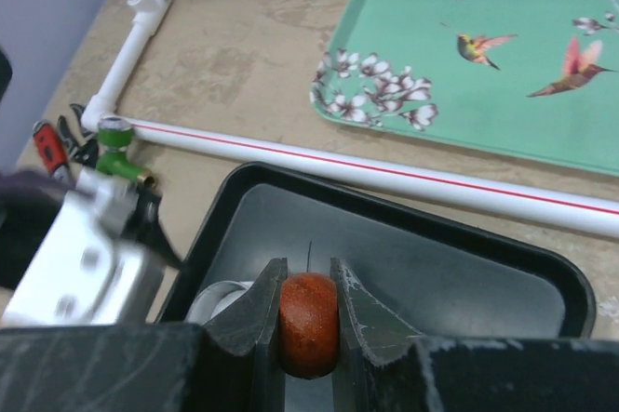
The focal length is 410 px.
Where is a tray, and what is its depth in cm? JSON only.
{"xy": [471, 284], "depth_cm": 31.9}
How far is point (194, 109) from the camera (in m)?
0.52
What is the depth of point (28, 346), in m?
0.04
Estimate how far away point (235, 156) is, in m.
0.44
